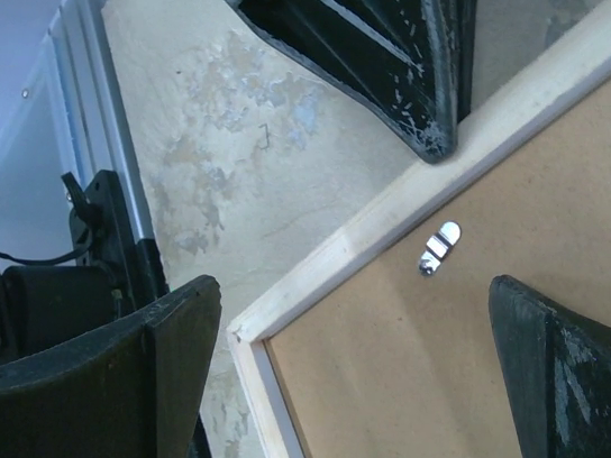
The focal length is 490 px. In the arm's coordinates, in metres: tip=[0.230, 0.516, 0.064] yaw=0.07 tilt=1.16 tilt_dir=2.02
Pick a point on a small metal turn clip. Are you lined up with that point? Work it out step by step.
Small metal turn clip: pixel (440, 243)
Going straight down, the gripper lands at: (420, 286)
Error right in the image ≈ 0.009 m
Error up in the image ≈ 0.015 m
Image right, in the arm's axes = (cos(yaw), sin(yaw)) = (cos(0.07), sin(0.07)) = (0.998, 0.070)
Image up, in the arm's axes = (-sin(yaw), cos(yaw)) = (-0.070, 0.998)
Move = error right × image right + error up × image up = 0.009 × (0.998, 0.070) + 0.015 × (-0.070, 0.998) = (0.008, 0.016) m
Target = tip + move = (0.230, 0.516) + (0.008, 0.016) = (0.238, 0.532) m
Distance to move = √(0.008² + 0.016²) = 0.018 m
Lined up (within 0.02 m)? 0.018 < 0.02, so yes
